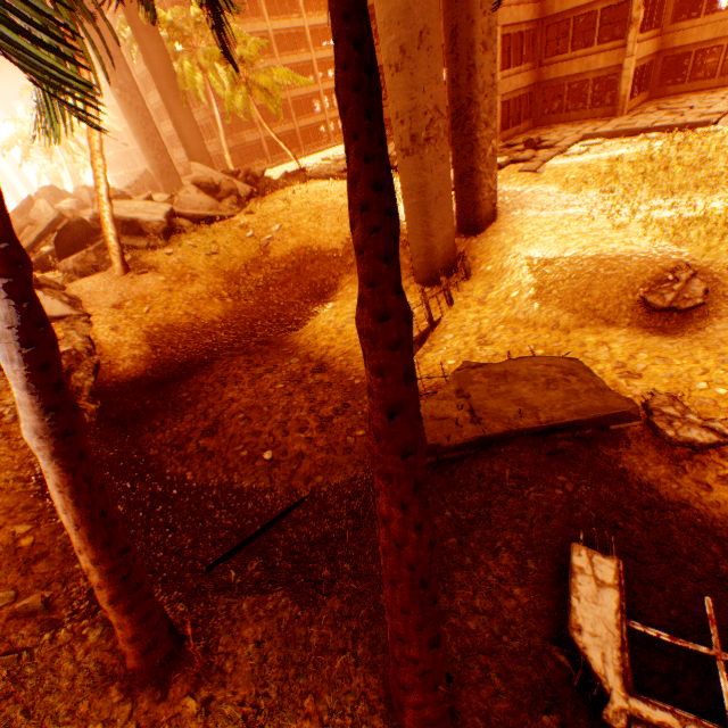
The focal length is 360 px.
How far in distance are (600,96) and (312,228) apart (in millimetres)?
28679

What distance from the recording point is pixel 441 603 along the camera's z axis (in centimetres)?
411

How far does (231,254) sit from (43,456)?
13.0 m

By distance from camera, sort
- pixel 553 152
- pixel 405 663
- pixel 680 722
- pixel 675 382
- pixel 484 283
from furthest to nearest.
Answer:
1. pixel 553 152
2. pixel 484 283
3. pixel 675 382
4. pixel 680 722
5. pixel 405 663

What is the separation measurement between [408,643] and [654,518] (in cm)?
418

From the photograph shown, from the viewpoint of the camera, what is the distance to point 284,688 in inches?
141

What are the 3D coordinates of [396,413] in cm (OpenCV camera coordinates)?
(22, 34, 252)

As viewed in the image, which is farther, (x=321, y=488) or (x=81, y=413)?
(x=321, y=488)

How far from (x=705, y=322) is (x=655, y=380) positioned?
234cm

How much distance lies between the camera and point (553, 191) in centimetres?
1483

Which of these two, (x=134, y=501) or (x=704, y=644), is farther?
(x=134, y=501)

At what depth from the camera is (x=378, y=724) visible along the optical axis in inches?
128

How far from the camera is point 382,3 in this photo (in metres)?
9.11

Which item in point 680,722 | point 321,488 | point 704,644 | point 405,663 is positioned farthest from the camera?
point 321,488

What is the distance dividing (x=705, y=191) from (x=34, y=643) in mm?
18913

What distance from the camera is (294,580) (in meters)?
4.96

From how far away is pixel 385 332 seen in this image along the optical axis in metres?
2.57

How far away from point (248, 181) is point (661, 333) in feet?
70.1

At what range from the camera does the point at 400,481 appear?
2518 mm

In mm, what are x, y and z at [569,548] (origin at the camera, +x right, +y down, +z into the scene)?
(2375, 2138, 4211)

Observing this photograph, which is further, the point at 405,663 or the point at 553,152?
the point at 553,152

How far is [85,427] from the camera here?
3.40 meters

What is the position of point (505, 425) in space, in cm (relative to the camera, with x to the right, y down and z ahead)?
(237, 104, 609)
